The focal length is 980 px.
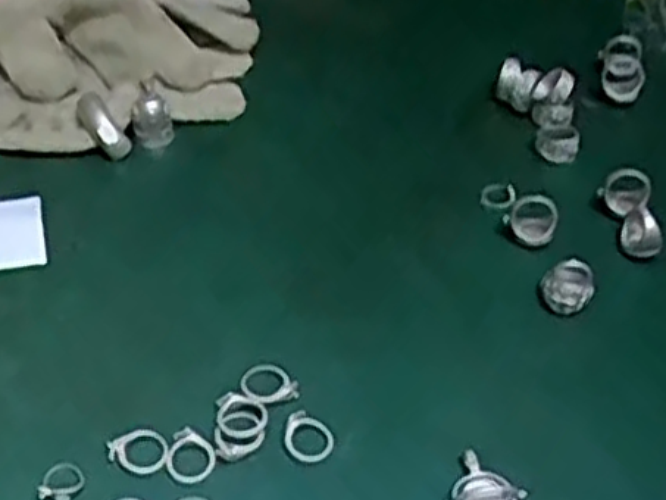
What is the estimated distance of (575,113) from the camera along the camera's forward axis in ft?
2.03

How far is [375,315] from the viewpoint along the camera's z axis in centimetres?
49.8

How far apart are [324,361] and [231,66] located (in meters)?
0.24

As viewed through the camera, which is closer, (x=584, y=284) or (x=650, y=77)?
(x=584, y=284)

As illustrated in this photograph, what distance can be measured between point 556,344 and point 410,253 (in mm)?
91

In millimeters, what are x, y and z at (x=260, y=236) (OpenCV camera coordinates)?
(-40, -8, 541)

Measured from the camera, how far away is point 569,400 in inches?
18.62

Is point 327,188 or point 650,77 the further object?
point 650,77

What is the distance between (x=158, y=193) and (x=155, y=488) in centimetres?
20.3

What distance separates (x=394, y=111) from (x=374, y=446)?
10.29 inches

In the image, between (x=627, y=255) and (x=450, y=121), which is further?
(x=450, y=121)

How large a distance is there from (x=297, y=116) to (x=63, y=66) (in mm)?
150

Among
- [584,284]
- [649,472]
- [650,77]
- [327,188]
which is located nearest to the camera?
[649,472]

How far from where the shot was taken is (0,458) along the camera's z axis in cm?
41.9

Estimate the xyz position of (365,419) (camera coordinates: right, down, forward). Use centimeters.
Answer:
(1.5, 7.7, 44.5)

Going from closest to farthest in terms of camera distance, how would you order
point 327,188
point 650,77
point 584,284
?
point 584,284 < point 327,188 < point 650,77

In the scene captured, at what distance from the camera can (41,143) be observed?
1.859ft

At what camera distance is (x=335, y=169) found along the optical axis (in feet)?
1.92

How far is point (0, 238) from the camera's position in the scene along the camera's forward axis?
0.51 meters

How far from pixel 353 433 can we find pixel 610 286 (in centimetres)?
16.3

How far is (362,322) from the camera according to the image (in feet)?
1.63

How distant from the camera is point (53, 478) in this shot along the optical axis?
40.9 centimetres

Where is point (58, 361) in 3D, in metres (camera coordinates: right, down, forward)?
(-0.132, 0.053, 0.461)
